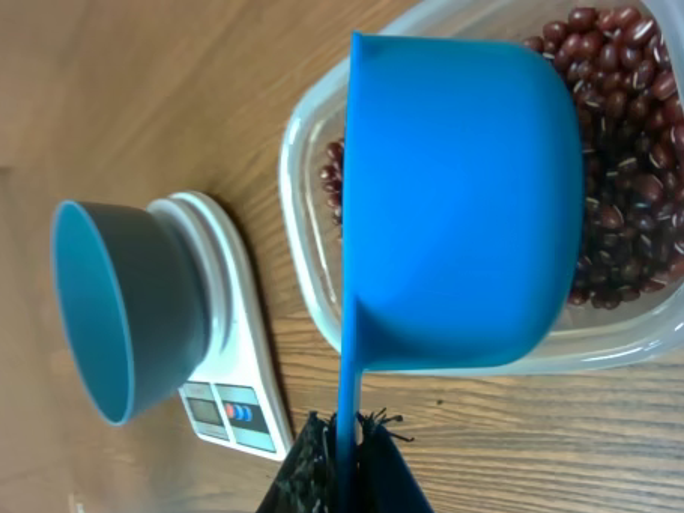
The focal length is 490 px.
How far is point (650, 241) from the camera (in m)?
0.141
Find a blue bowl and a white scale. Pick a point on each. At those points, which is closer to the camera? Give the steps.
Blue bowl: at (127, 279), depth ~ 30.0 cm
White scale: at (230, 391), depth ~ 39.3 cm
Depths: 30.0 < 39.3
Closer: blue bowl
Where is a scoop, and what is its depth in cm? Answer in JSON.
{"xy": [463, 173], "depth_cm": 8.9}
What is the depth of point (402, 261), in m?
0.089
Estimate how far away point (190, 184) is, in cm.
42.9
